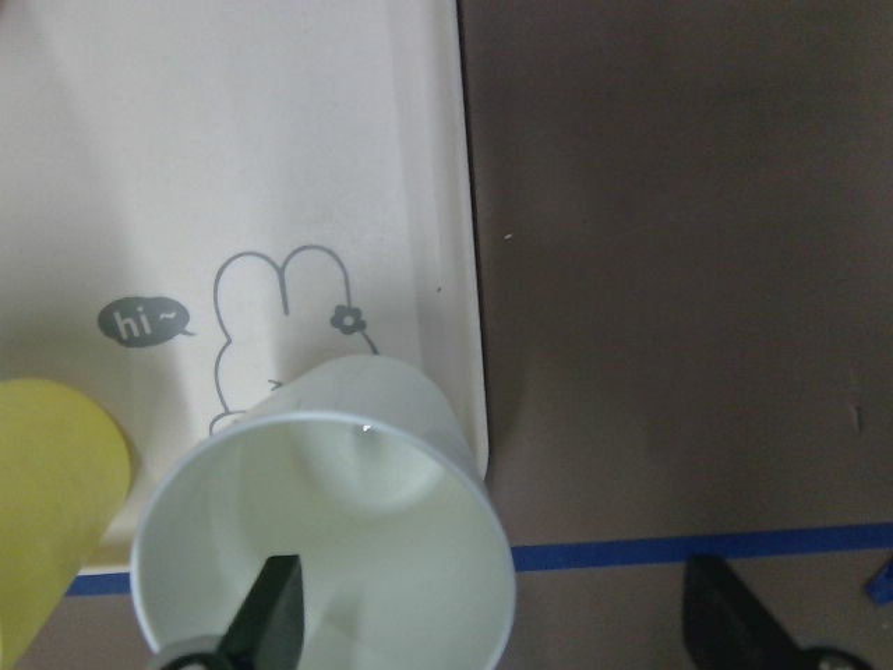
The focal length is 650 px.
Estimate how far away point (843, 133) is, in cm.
19.1
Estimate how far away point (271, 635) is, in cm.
12.0
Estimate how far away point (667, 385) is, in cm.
20.9
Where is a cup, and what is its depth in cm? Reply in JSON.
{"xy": [349, 473], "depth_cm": 21.4}
